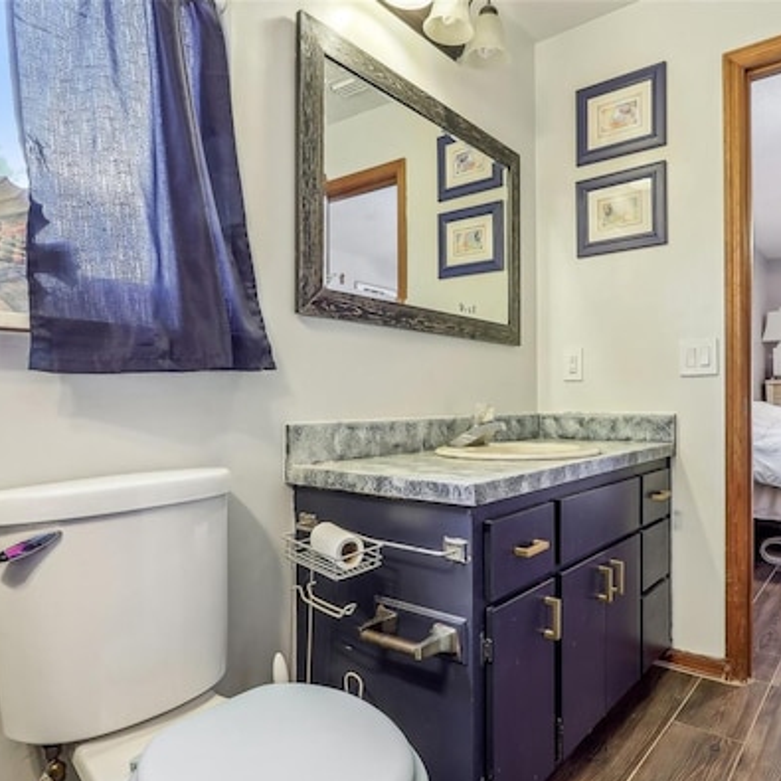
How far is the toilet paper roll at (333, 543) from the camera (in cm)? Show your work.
Edge pixels: (310, 533), (363, 557)
True size ≈ 10.8 cm
Size in the image = √((363 − 310)² + (557 − 533)²) = 58 px
Focal length ≈ 590 px
Depth = focal length × true size ÷ size in the image = 590 × 10.8 ÷ 58 = 109.9 cm
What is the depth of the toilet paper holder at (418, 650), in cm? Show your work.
Edge pixels: (359, 626), (461, 654)
True size ≈ 19.7 cm
Size in the image = √((461 − 359)² + (654 − 626)²) = 106 px
Depth = focal length × true size ÷ size in the image = 590 × 19.7 ÷ 106 = 109.7 cm
